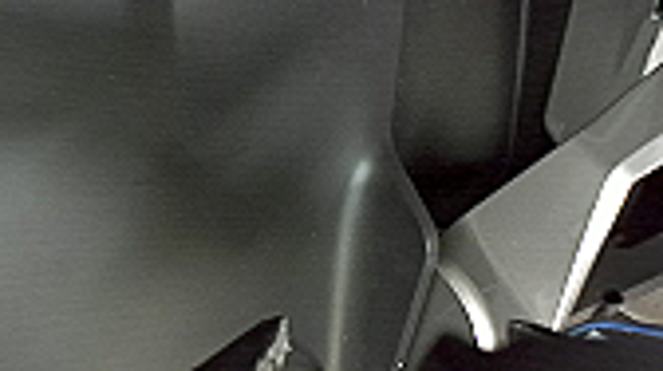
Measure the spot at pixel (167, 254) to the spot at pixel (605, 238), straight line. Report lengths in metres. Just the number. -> 0.205
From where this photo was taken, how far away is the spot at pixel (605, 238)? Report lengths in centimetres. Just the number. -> 16.7
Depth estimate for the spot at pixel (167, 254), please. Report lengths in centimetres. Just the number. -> 16.1
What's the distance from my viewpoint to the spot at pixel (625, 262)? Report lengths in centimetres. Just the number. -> 16.3
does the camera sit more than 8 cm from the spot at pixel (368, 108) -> Yes.
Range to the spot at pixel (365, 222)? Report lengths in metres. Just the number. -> 0.212
